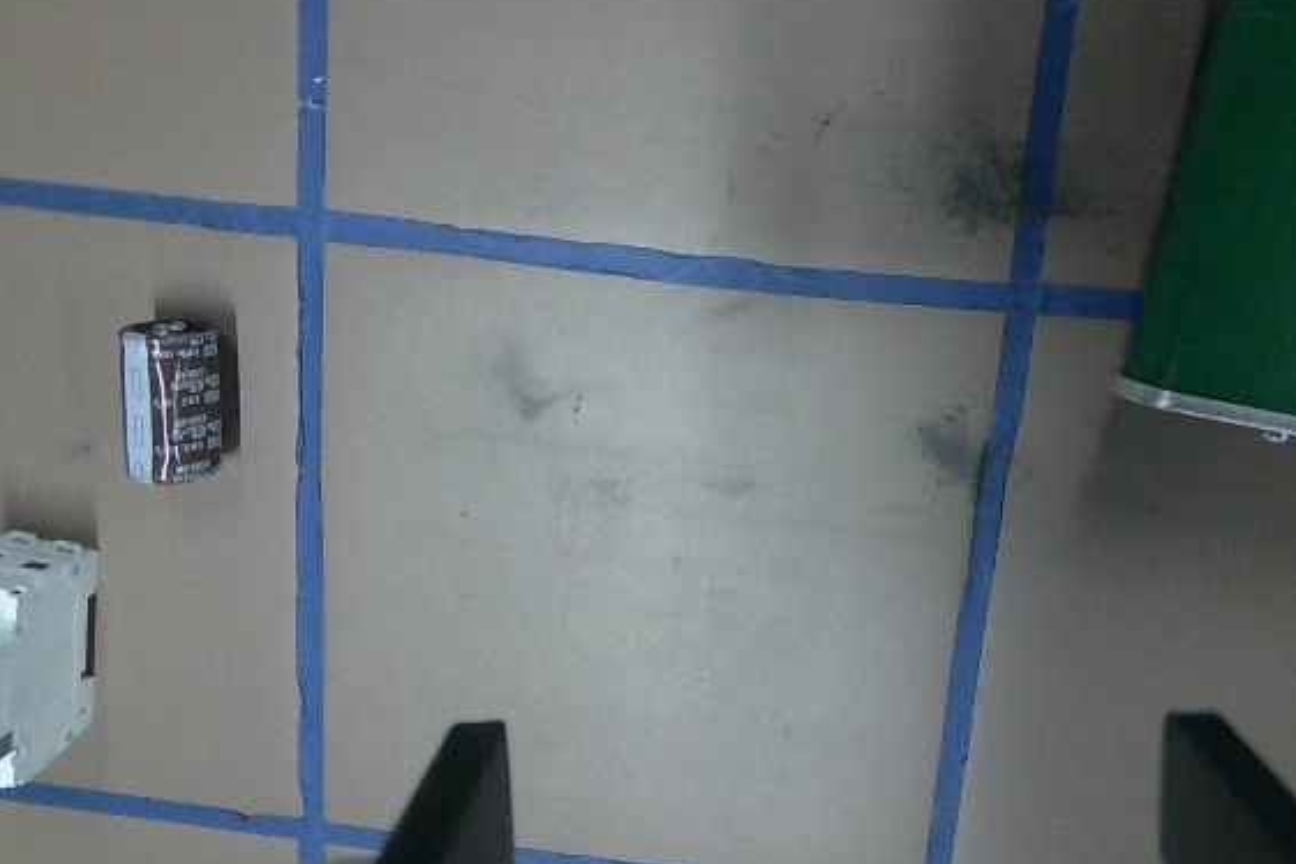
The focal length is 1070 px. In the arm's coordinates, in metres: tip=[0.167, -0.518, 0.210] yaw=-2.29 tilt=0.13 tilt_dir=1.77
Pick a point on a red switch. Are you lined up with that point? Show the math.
Red switch: at (38, 643)
Going straight down, the gripper lands at: (826, 398)
Error right in the image ≈ -0.273 m
Error up in the image ≈ -0.083 m
Image right, in the arm's axes = (cos(yaw), sin(yaw)) = (cos(-2.29), sin(-2.29)) = (-0.659, -0.752)
Image up, in the arm's axes = (-sin(yaw), cos(yaw)) = (0.752, -0.659)
Move = error right · image right + error up · image up = -0.273 · (-0.659, -0.752) + (-0.083) · (0.752, -0.659) = (0.117, 0.260) m
New position = tip + move = (0.167, -0.518) + (0.117, 0.260) = (0.284, -0.258) m
Distance to move = √(0.117² + 0.260²) = 0.285 m
Lined up (within 0.02 m)? 0.285 ≥ 0.02, so no
